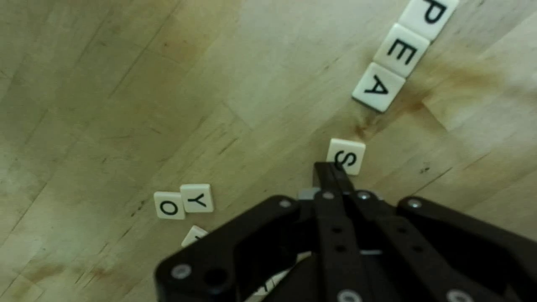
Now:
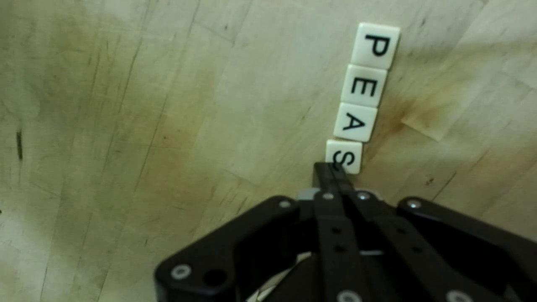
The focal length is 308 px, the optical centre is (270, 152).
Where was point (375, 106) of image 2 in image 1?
[404, 76]
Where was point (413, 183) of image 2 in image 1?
[408, 168]
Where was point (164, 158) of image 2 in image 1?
[157, 68]
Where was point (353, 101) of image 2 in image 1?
[386, 64]
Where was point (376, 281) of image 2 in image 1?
on the gripper
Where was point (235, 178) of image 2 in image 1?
[231, 114]
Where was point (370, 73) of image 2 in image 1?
[413, 39]
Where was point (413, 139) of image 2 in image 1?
[426, 122]
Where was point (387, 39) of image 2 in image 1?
[444, 8]
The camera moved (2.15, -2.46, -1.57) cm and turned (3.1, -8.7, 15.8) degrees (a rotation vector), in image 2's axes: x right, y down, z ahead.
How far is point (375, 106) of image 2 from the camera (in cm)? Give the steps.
In image 1: (404, 76)
Lens distortion: small
Corrected for the turn = (404, 76) rotated by (-3.1, 8.7, -15.8) degrees = (435, 46)
Parallax in x = 435 - 375 = 60 px
Pixels from centre = 435 - 270 = 165 px
Depth = (focal length · move right - pixels from centre · move ahead) / parallax = (308 · 2.15 - 165 · (-1.57)) / 60 = (662.2 - (-259.05)) / 60 = 921.25 / 60 = 15.4 cm
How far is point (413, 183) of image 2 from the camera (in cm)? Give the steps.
In image 1: (408, 168)
Lens distortion: small
Corrected for the turn = (408, 168) rotated by (-3.1, 8.7, -15.8) degrees = (470, 138)
Parallax in x = 470 - 413 = 57 px
Pixels from centre = 470 - 270 = 200 px
Depth = (focal length · move right - pixels from centre · move ahead) / parallax = (308 · 2.15 - 200 · (-1.57)) / 57 = (662.2 - (-314)) / 57 = 976.2 / 57 = 17.1 cm
